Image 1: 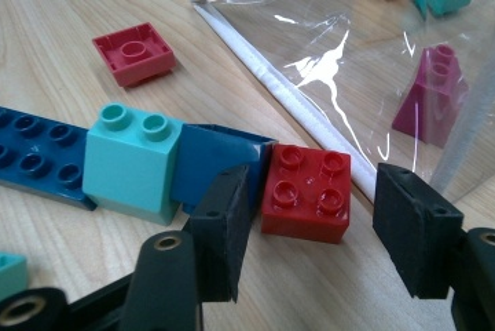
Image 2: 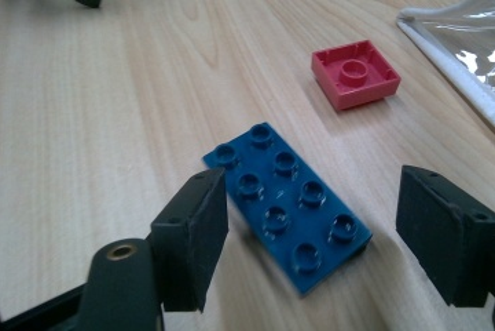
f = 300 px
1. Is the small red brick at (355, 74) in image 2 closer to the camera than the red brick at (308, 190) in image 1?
no
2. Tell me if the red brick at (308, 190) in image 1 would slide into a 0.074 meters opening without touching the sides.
yes
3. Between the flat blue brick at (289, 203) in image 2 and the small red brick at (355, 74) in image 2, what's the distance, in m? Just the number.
0.078
